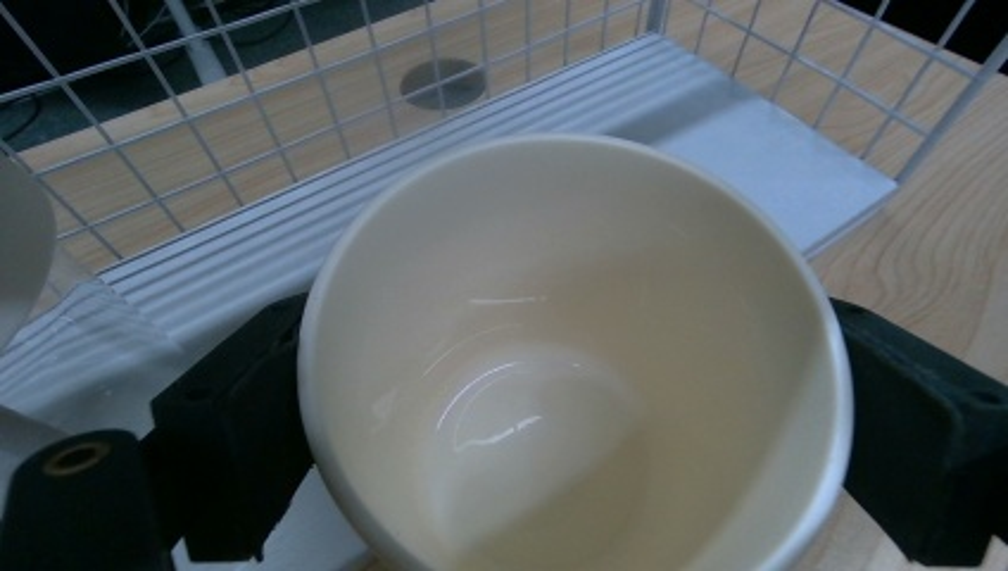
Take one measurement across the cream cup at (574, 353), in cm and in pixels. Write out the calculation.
Physical size: about 7.7 cm
Edges: (300, 353), (845, 353)
Apparent size = 845 - 300 = 545 px
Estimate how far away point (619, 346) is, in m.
0.117
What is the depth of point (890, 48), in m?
0.304
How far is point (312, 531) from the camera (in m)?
0.148
